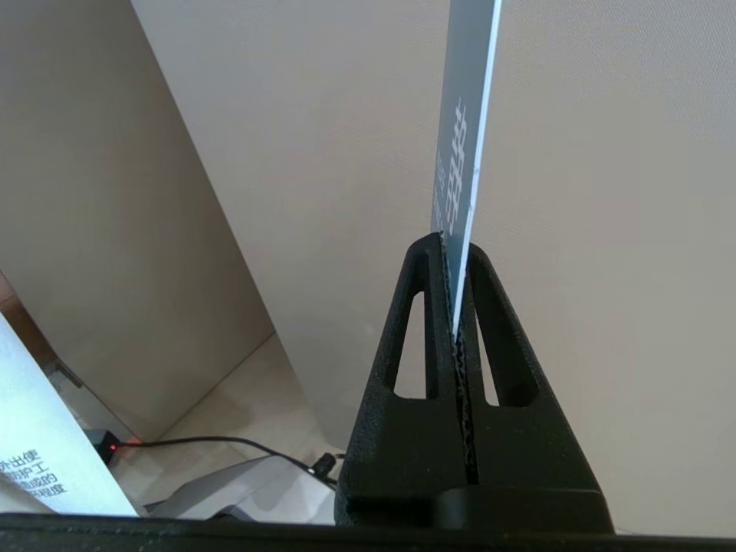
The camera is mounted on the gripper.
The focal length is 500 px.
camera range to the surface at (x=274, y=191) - 21.4 inches.
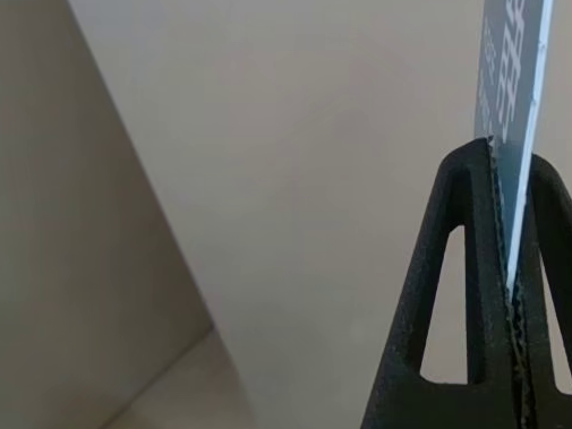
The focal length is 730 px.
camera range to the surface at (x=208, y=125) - 21.9 inches.
